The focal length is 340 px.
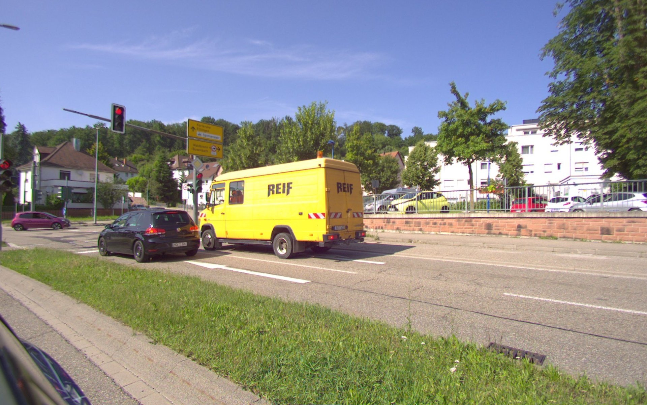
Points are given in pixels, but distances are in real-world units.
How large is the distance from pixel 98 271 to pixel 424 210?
15.5m

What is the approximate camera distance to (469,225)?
14522 mm

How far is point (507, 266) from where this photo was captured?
8.22 meters

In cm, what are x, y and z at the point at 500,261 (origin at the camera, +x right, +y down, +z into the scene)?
(465, 148, 857)

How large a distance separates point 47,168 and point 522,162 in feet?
222

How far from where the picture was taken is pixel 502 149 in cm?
1617

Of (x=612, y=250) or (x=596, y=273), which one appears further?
(x=612, y=250)

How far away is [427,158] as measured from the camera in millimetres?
38870

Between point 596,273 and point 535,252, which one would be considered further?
point 535,252

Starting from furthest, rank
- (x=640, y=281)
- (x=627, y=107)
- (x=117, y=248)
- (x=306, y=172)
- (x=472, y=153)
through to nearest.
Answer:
(x=627, y=107)
(x=472, y=153)
(x=117, y=248)
(x=306, y=172)
(x=640, y=281)

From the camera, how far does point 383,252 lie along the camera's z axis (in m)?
10.6

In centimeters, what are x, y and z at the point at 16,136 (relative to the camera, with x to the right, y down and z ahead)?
(-6163, -1280, 6850)

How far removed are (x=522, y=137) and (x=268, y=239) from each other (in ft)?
169

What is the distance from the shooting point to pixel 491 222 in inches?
549

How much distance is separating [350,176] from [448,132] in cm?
845

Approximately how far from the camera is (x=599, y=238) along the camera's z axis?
1170cm

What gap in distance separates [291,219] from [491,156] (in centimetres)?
1137

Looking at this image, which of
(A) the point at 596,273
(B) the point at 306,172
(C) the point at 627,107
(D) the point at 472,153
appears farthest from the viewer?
(C) the point at 627,107

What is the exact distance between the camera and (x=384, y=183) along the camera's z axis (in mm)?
51465

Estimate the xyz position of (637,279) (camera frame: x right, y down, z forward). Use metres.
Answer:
(6.09, 1.45, 6.42)

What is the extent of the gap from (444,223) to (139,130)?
51.5 feet

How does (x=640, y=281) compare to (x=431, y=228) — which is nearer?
(x=640, y=281)

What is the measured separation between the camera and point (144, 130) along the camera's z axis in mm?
17416
